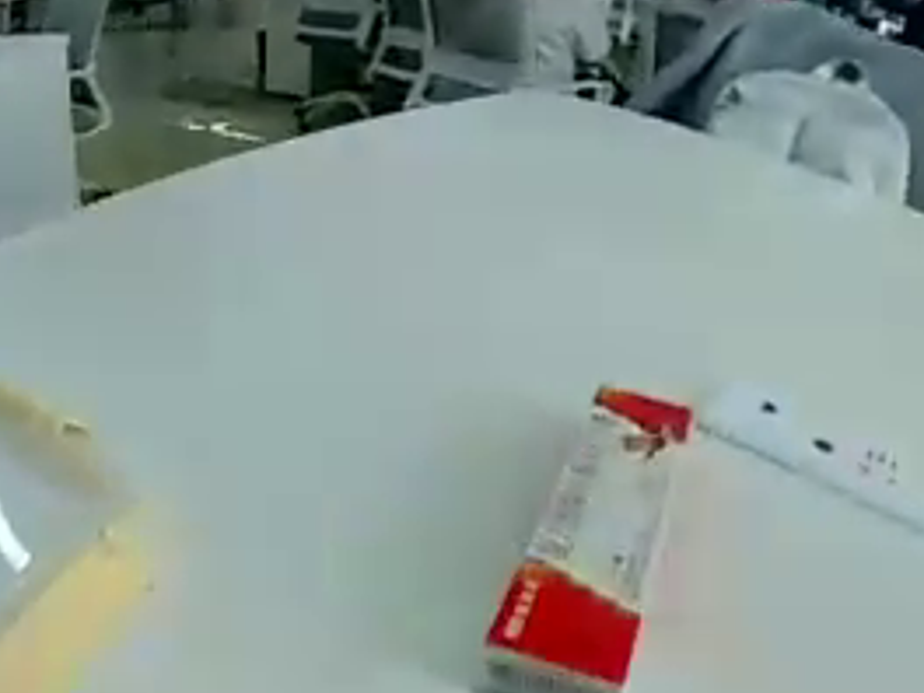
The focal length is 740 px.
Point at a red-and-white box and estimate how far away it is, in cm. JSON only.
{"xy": [561, 638], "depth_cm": 19.5}
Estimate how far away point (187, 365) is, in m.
0.31
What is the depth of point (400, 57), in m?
2.28
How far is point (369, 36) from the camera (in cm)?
268.6
